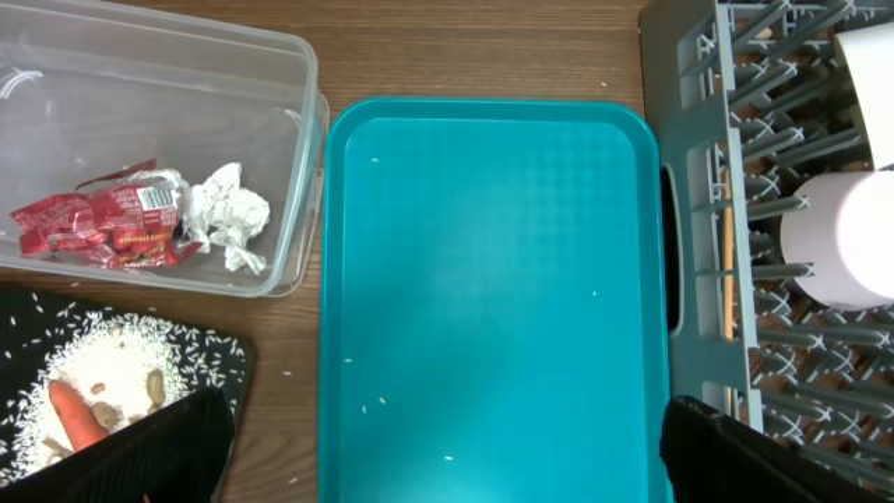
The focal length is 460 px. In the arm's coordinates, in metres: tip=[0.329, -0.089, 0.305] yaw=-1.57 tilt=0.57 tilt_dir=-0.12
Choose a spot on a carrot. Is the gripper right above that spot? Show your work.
Carrot: at (78, 412)
Spot straight below the gripper: (418, 328)
Gap right in the picture ≈ -0.275 m
Gap up in the picture ≈ -0.071 m
Picture right, in the arm's axes = (cos(yaw), sin(yaw)) = (cos(-1.57), sin(-1.57)) = (0.001, -1.000)
Picture up, in the arm's axes = (-sin(yaw), cos(yaw)) = (1.000, 0.001)
Move = gap right × picture right + gap up × picture up = -0.275 × (0.001, -1.000) + (-0.071) × (1.000, 0.001) = (-0.071, 0.275) m
Goal = tip + move = (0.329, -0.089) + (-0.071, 0.275) = (0.258, 0.186) m
Distance to move = √((-0.071)² + 0.275²) = 0.284 m
Lined up (within 0.02 m)? 0.284 ≥ 0.02, so no
